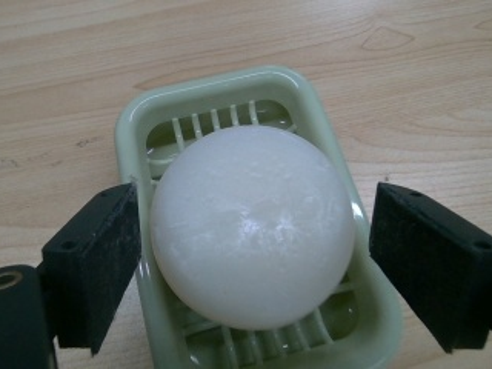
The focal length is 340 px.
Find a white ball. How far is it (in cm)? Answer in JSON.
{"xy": [252, 214], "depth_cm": 9.4}
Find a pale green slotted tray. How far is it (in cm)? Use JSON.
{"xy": [345, 337], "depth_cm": 11.4}
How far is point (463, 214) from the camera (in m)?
0.156
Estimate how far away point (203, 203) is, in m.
0.096
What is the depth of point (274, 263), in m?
0.090
